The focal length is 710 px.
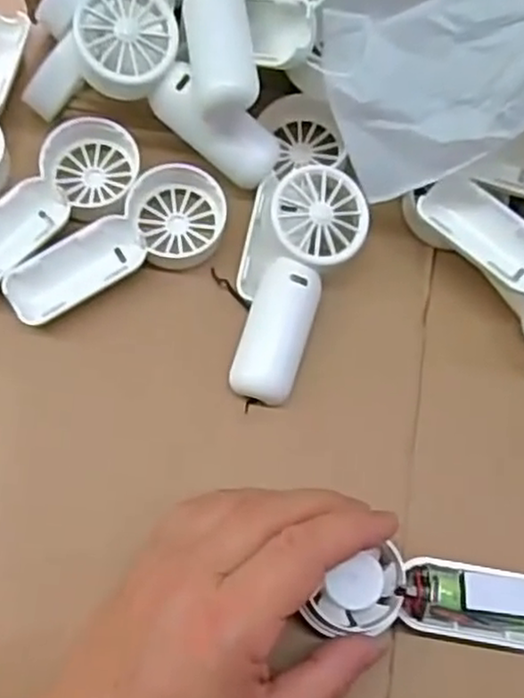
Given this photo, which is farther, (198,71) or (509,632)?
(198,71)

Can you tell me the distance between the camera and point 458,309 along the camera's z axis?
35.5cm

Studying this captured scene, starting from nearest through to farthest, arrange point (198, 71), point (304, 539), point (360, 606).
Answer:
point (304, 539), point (360, 606), point (198, 71)

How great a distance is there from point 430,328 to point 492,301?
1.33 inches

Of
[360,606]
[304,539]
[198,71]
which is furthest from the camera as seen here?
[198,71]

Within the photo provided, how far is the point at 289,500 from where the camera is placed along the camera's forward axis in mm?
270

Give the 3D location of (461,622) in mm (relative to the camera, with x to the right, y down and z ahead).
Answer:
(83, 114, 290)

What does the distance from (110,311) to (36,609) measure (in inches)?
5.64

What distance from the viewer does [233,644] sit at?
0.750 feet

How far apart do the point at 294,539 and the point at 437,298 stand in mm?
160

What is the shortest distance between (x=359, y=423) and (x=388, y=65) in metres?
0.158

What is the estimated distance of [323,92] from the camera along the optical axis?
33.6 centimetres

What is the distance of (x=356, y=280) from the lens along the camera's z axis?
354 mm

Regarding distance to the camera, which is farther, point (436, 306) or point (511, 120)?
point (436, 306)

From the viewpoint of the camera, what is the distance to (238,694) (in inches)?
9.12

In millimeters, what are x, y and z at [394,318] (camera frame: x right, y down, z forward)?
(64, -14, 351)

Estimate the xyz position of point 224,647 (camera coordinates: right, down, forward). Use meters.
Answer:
(-0.013, 0.100, 0.228)

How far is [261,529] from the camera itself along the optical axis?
0.256 m

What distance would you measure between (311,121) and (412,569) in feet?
0.754

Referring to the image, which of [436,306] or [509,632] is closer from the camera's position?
[509,632]

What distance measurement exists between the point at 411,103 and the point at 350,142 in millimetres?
31

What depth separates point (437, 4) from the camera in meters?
0.314

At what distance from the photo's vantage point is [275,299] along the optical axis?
0.330 metres
